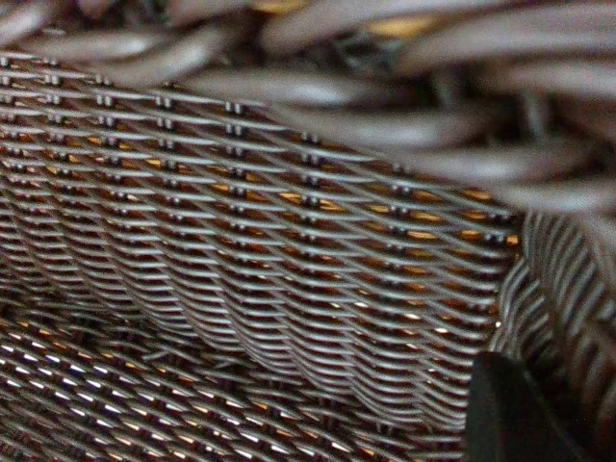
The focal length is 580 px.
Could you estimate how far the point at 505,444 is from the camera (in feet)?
0.296

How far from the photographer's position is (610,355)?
103 mm

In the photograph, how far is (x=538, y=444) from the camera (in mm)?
90

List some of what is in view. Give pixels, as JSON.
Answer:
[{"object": "dark weave", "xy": [289, 250]}]

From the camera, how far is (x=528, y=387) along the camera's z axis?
4.21 inches

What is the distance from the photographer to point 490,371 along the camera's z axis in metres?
0.113

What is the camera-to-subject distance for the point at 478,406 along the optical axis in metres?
0.112

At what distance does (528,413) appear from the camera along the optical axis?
3.87 inches
